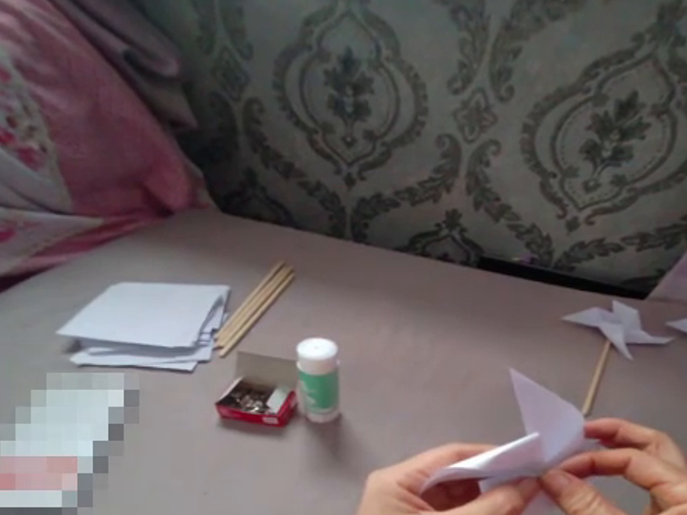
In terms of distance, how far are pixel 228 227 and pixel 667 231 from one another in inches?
24.28

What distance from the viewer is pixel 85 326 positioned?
480mm

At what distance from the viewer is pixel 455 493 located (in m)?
0.223

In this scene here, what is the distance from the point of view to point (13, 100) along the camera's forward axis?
2.017ft

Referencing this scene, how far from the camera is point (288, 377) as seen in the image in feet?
1.335

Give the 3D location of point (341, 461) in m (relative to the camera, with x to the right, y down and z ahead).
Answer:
(-0.005, 0.203, 0.345)

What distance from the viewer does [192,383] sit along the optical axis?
17.46 inches

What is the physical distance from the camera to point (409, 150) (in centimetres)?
78.6

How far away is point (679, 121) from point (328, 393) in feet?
1.909

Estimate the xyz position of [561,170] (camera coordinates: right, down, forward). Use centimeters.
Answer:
(29.3, -14.8, 70.1)

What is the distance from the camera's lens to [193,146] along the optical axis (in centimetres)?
96.4

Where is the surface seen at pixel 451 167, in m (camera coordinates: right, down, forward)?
(0.158, -0.158, 0.773)

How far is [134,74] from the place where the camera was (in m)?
0.725

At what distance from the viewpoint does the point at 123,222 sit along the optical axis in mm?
761

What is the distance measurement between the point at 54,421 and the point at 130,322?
0.472 ft
